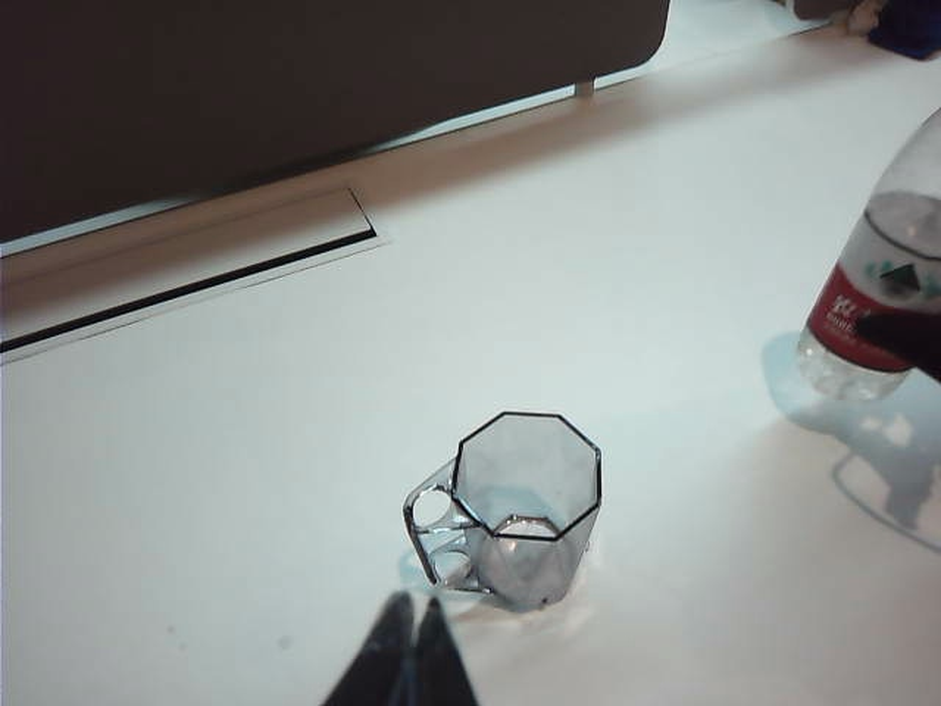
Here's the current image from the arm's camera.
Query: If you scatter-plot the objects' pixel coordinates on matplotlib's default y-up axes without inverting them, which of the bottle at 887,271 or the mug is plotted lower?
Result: the bottle
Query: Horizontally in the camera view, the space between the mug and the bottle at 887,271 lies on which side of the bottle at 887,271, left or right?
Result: left
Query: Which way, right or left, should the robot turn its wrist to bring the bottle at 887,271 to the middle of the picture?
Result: right
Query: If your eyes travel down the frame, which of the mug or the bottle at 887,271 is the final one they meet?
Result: the mug
